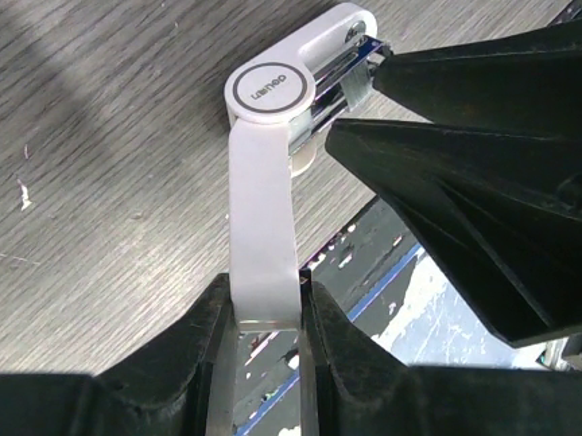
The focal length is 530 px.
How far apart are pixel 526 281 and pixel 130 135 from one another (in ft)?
0.365

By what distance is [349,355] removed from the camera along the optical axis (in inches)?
3.48

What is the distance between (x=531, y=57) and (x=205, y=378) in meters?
0.109

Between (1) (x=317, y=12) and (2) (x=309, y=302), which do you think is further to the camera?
(1) (x=317, y=12)

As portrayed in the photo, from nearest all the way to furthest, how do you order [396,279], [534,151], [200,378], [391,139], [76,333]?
[200,378], [534,151], [391,139], [76,333], [396,279]

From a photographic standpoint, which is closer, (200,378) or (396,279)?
(200,378)

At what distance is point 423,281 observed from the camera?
0.333 meters

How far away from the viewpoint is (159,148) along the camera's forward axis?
15.6 cm

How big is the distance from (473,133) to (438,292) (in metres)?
0.249

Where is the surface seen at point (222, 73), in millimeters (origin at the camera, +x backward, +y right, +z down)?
(-159, -21, -44)

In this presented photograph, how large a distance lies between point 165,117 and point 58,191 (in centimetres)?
3.6

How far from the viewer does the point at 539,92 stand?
0.445ft

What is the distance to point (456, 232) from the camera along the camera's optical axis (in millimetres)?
152

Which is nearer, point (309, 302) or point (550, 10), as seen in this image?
point (309, 302)

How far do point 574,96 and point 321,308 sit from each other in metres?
0.081

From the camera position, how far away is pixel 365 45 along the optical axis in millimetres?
171

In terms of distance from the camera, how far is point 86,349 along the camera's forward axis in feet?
0.567

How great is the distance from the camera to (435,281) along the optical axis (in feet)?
1.135

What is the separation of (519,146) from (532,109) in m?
0.033

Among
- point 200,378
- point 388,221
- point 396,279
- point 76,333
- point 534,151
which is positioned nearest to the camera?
point 200,378

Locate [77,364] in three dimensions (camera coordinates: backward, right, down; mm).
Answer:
(-173, -72, 49)

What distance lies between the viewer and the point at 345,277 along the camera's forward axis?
10.58 inches

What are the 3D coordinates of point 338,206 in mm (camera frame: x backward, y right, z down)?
(-235, 21, -5)
